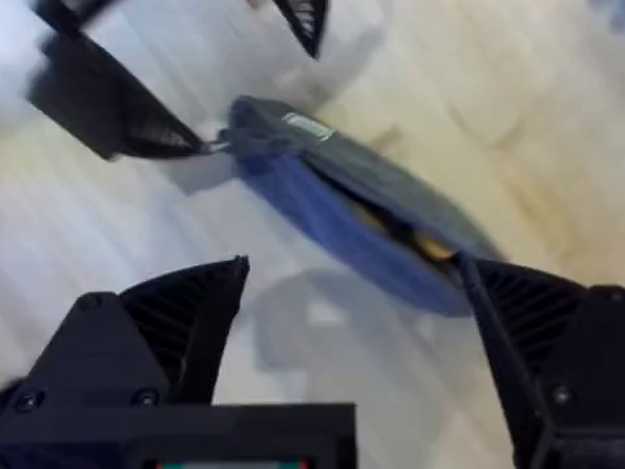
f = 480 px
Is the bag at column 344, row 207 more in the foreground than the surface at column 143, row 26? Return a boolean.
True
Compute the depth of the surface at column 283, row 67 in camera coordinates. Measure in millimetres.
416 millimetres
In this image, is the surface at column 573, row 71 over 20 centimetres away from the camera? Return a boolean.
True
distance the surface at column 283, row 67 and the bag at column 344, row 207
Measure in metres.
0.151 metres
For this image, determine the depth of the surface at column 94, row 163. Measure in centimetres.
43.5 centimetres
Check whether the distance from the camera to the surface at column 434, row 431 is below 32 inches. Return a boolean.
True
